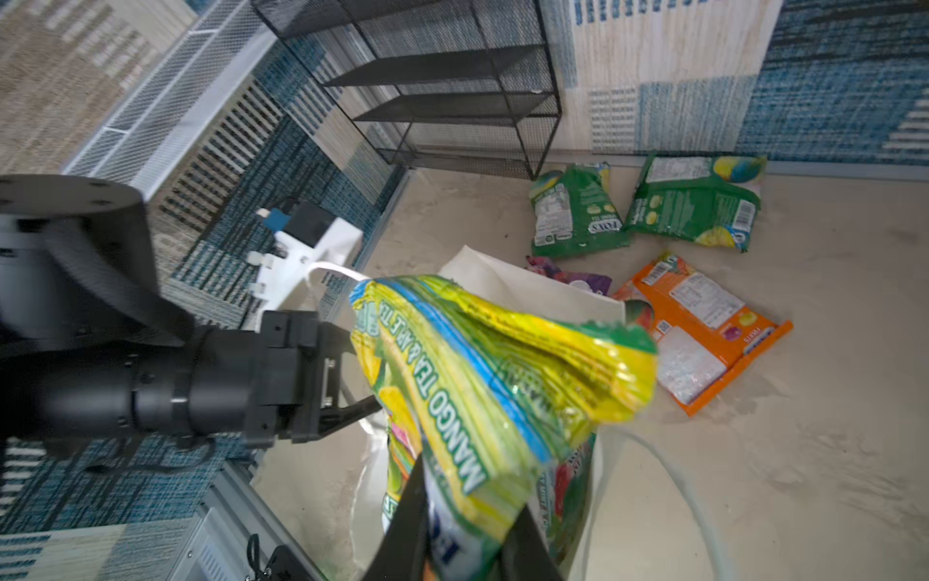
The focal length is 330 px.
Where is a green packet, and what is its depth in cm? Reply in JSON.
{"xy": [698, 196], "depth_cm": 42.7}
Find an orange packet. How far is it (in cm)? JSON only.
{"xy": [711, 335], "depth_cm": 36.5}
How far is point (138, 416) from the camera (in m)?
0.166
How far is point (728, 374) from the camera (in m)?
0.347
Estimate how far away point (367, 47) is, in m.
0.589
